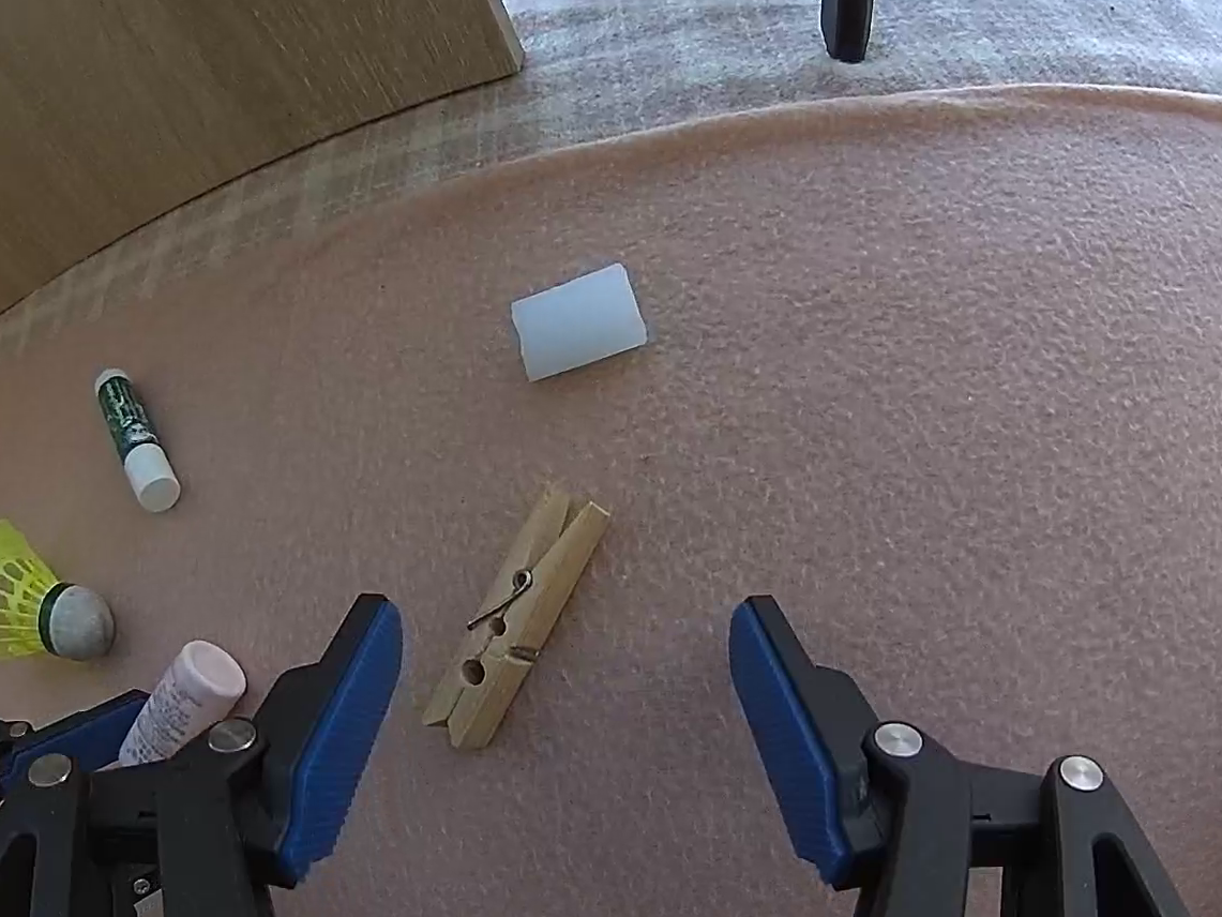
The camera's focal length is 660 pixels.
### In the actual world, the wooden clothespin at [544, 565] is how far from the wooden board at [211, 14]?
8.8 inches

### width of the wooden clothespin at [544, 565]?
0.6 inches

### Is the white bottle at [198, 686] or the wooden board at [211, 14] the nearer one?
The white bottle

